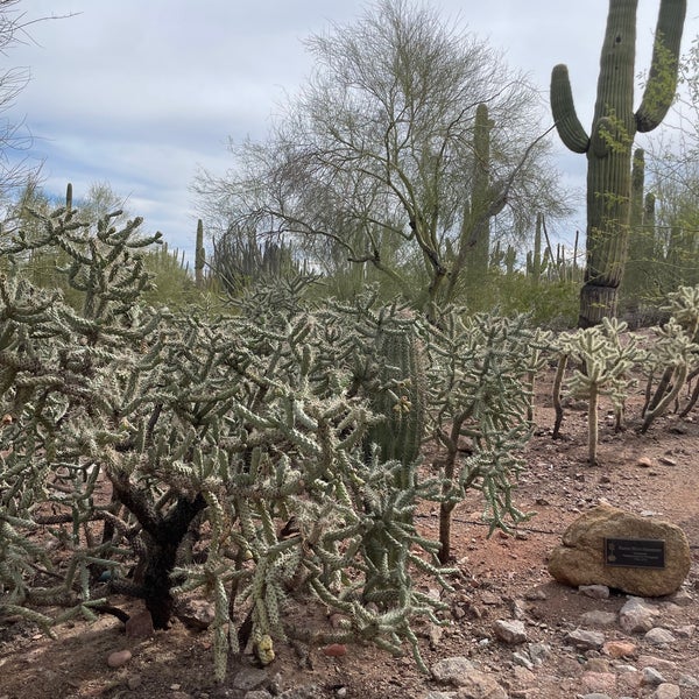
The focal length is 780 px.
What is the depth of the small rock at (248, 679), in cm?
264.1
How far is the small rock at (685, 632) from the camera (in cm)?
335.5
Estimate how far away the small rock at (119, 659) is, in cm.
272.5
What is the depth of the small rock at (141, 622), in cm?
291.6
